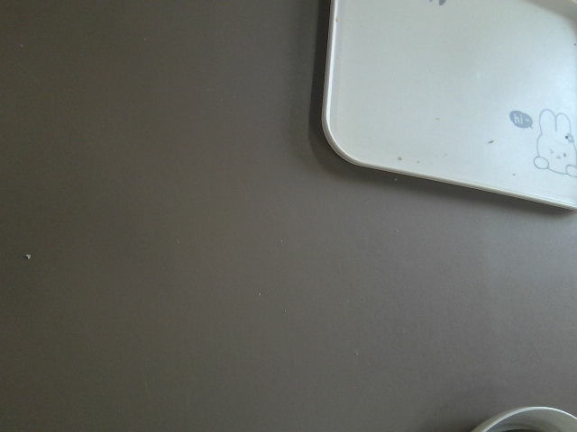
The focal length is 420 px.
Please estimate how far the surface at (15, 258) lies from the surface at (127, 202). [inches] Number only. -> 2.7
Please estimate how far the surface at (93, 145) lies from the surface at (191, 270). [inches] Number only. -> 3.9
Please estimate how far the surface at (187, 58) lies from the surface at (328, 70). [inches] Number only. -> 4.2
